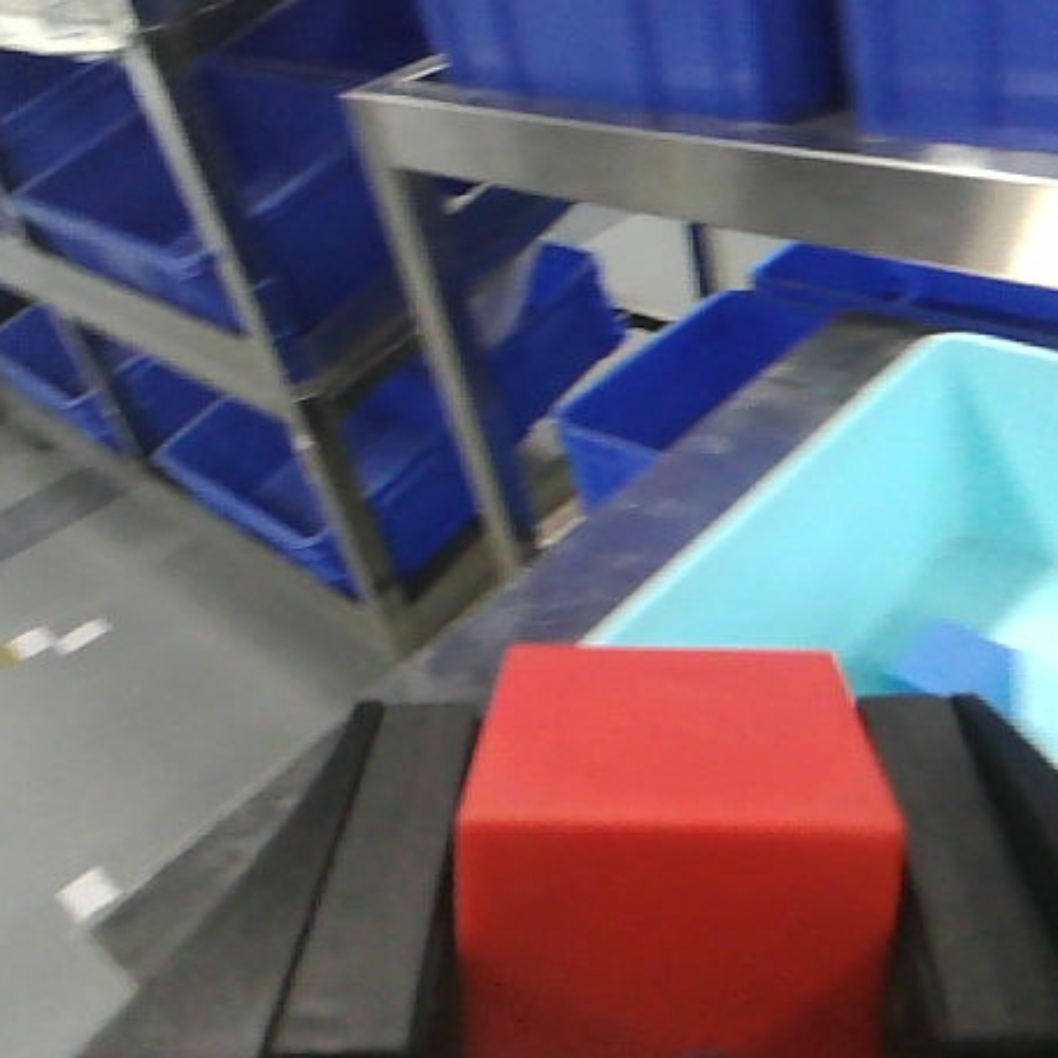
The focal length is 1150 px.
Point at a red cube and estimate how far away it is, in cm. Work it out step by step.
Pixel: (677, 819)
Edges: (454, 852), (905, 852)
Apparent span = 905 - 454 = 451 px
Physical span ≈ 3.3 cm
Depth = focal length · physical span / apparent span = 1150 · 3.3 / 451 = 8.4 cm
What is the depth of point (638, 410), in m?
1.164
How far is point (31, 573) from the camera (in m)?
1.911
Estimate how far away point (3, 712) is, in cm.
162.8
